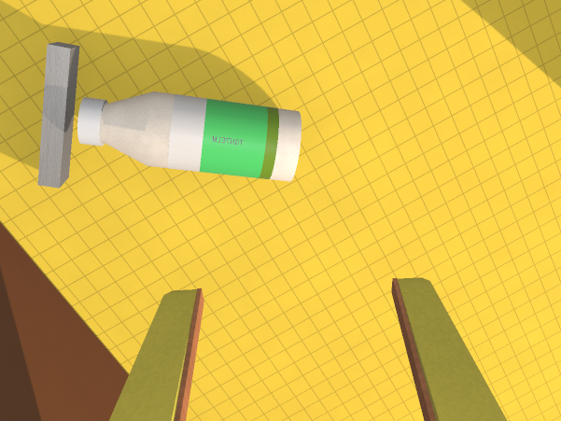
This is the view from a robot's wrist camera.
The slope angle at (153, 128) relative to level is 14°.
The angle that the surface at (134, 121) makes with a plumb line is 59°.
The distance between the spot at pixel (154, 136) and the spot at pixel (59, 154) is 70 millimetres.
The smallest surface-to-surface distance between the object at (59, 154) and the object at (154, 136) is 10 millimetres.
